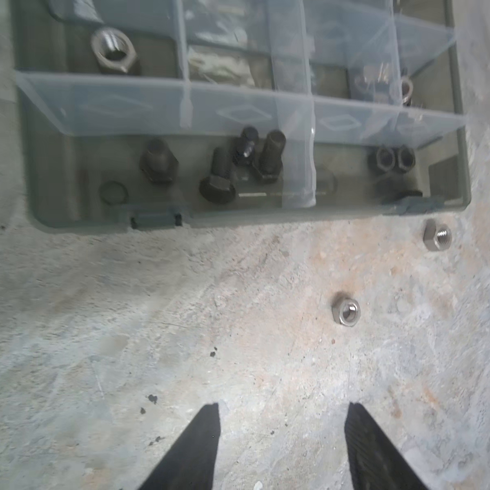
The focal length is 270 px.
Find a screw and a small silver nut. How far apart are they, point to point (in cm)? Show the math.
Screw: at (216, 188), depth ≈ 18.5 cm
Small silver nut: at (347, 312), depth ≈ 23.8 cm
Offset in the image plane ≈ 13.3 cm
Depth offset = 23.8 − 18.5 = 5.3 cm
Total distance = √(offset in the image plane² + depth offset²) = √(13.3² + 5.3²) = 14.3 cm
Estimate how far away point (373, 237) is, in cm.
25.7
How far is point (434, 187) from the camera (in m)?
0.255
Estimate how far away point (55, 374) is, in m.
0.167
